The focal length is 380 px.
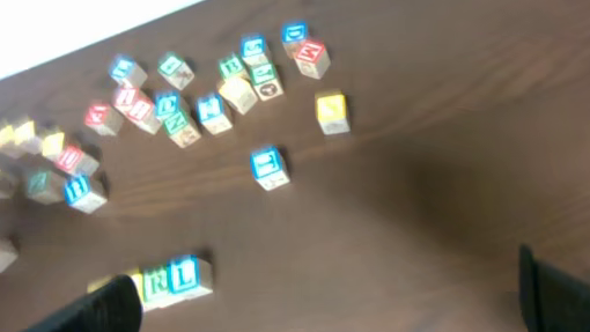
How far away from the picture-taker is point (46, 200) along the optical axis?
0.50 m

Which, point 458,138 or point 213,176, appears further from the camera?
point 213,176

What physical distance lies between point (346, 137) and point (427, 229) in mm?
135

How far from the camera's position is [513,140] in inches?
14.18

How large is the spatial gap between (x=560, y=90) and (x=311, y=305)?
1.090 feet

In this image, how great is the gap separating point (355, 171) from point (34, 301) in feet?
1.30

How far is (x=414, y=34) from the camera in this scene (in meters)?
0.45

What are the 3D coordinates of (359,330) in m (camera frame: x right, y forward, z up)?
(0.057, 0.329, -0.146)

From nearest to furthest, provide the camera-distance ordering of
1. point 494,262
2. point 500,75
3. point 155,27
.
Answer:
point 494,262
point 500,75
point 155,27

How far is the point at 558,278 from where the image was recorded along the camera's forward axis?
0.08m

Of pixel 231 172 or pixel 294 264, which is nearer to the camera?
pixel 294 264

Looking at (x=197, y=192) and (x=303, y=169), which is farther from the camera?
(x=197, y=192)

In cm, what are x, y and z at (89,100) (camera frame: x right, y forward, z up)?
(-30.5, 57.7, 9.8)

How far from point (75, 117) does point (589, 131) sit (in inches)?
25.50

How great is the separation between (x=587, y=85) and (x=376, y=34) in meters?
0.24

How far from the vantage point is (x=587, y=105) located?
1.156ft

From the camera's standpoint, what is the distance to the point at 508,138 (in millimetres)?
362

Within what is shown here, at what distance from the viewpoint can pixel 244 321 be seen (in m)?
0.36

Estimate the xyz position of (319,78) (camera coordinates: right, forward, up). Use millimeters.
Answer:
(32, 466, 109)

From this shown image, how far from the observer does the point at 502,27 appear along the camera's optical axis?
0.42 m

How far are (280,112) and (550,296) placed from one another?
401 mm

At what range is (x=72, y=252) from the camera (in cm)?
46.2

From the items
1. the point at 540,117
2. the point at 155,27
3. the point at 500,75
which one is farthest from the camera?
the point at 155,27
